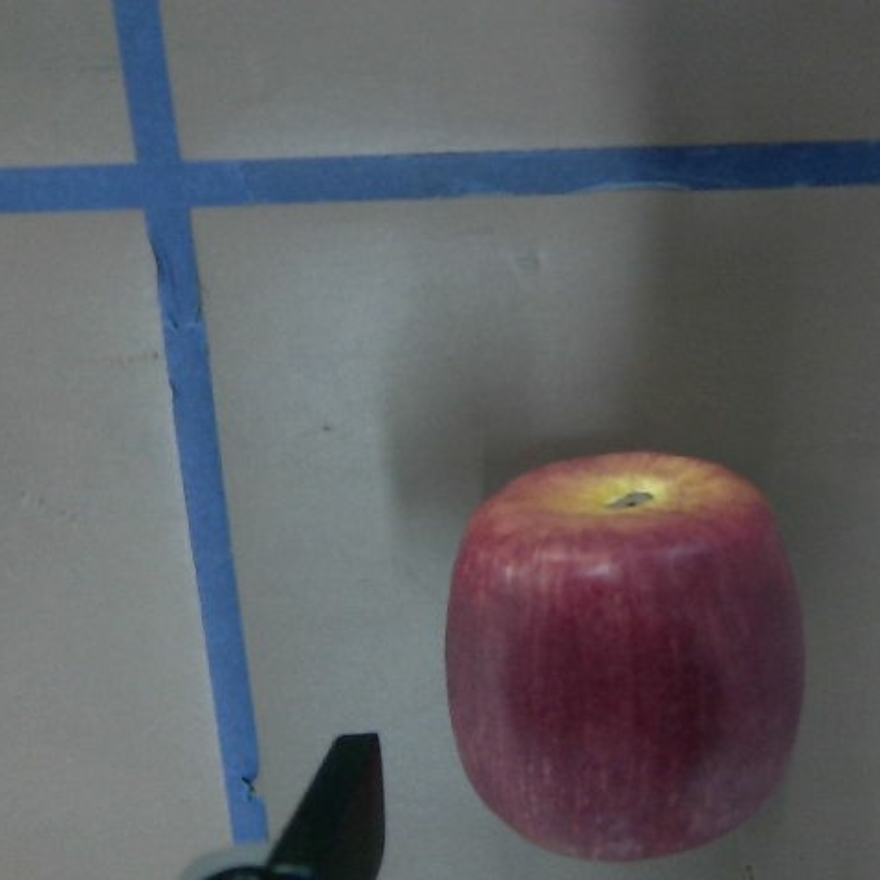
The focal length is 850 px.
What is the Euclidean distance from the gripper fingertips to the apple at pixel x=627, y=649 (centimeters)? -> about 2.4 cm
